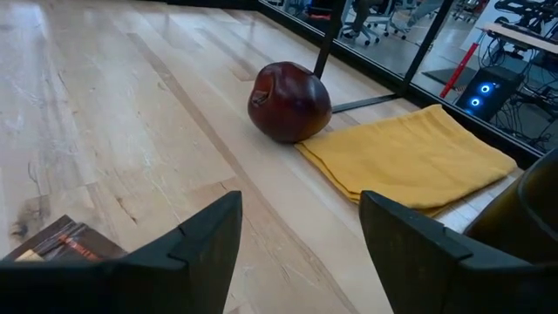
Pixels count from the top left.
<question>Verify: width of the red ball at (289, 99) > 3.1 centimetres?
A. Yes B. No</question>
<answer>A.</answer>
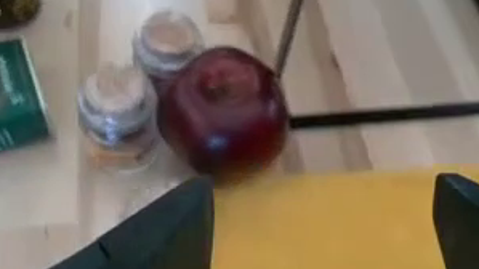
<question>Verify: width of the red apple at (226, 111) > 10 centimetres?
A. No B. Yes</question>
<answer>A.</answer>
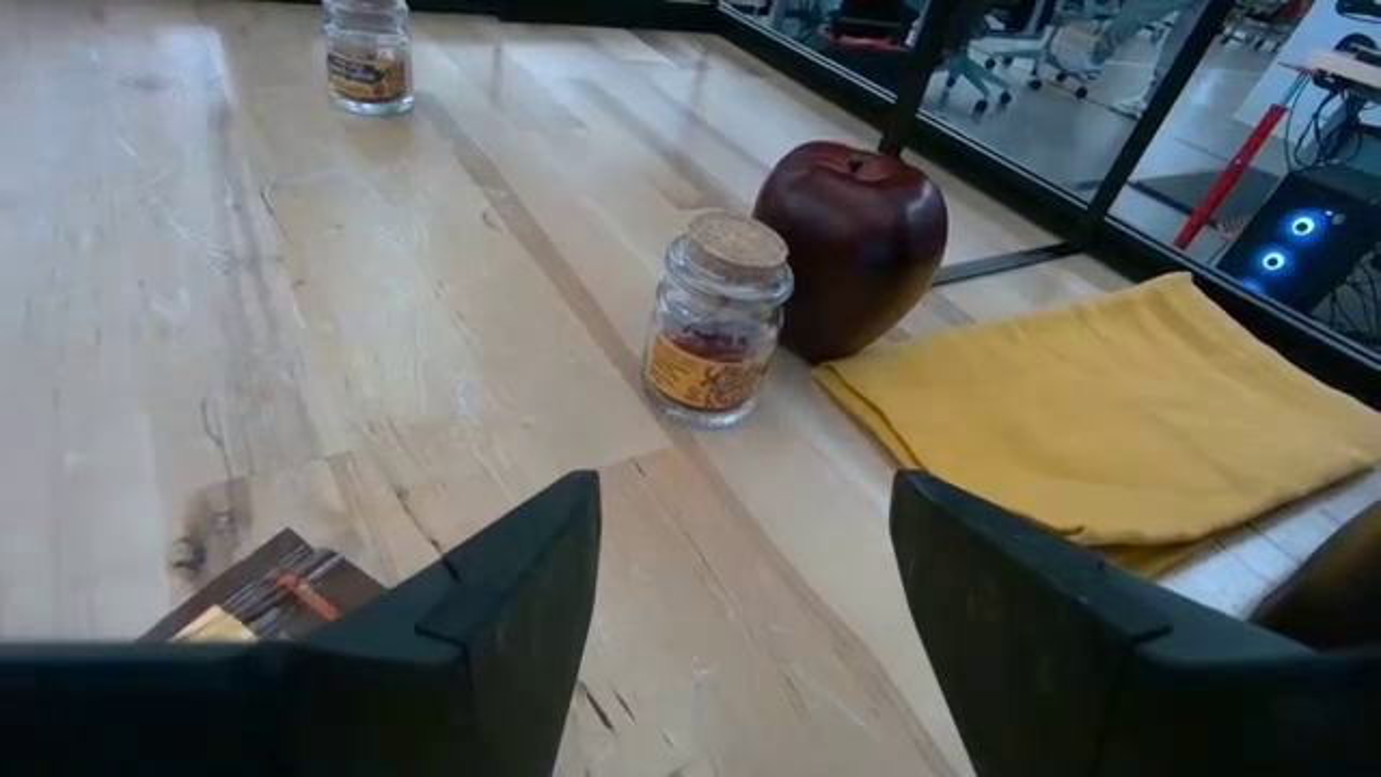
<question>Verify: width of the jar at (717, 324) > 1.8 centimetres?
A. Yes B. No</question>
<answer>A.</answer>
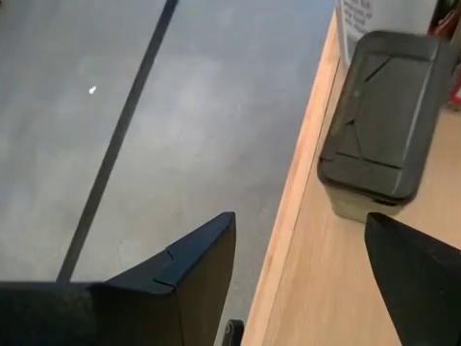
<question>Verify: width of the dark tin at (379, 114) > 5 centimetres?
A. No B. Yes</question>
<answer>A.</answer>
